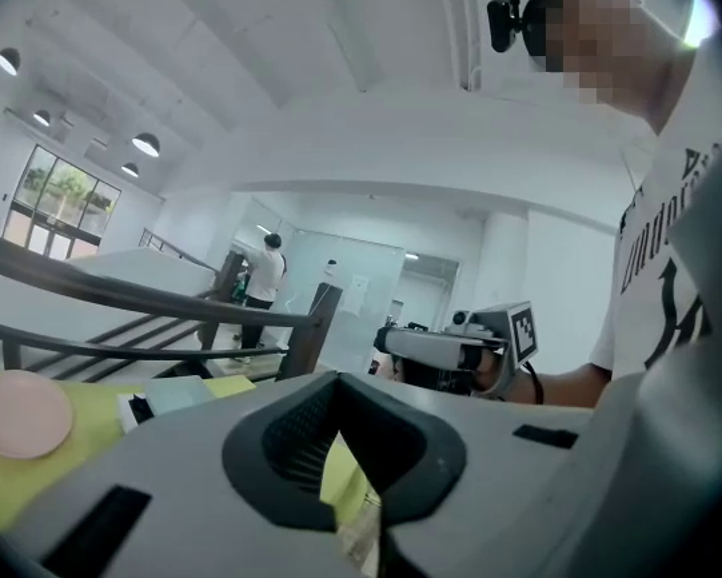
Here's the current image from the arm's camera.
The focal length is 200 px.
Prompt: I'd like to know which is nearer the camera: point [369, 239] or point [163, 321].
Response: Point [163, 321].

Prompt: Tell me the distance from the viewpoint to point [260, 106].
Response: 240 centimetres.

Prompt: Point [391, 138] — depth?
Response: 155 centimetres.

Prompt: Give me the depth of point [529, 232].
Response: 115 centimetres.

